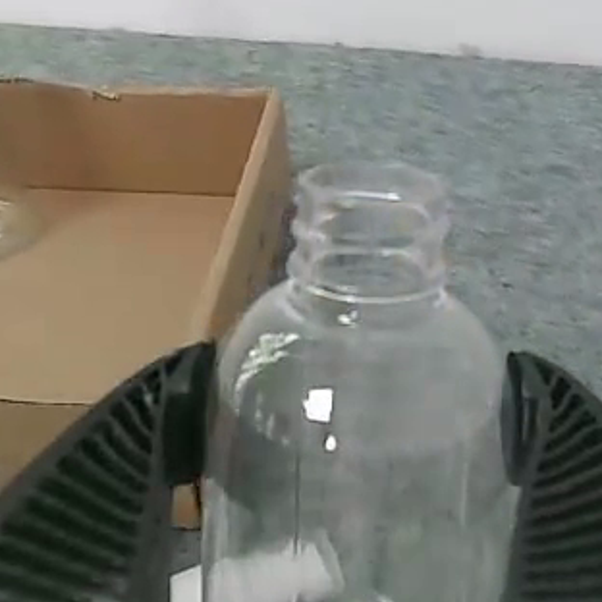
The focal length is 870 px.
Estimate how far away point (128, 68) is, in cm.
45.5
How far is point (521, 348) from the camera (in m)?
0.295
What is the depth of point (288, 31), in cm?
47.2
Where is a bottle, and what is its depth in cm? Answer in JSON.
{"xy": [355, 448], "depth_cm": 11.2}
